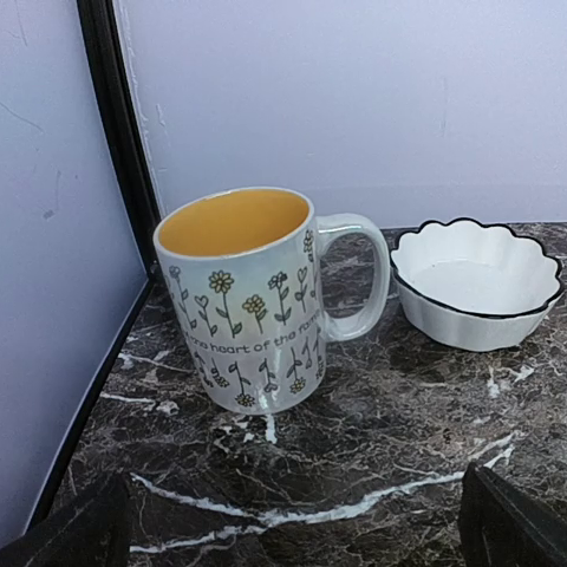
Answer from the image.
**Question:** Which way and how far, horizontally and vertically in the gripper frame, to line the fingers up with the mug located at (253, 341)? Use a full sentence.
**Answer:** It's 20 millimeters left and 24 millimeters down in the gripper's frame.

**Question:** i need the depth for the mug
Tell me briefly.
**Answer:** 207 millimeters.

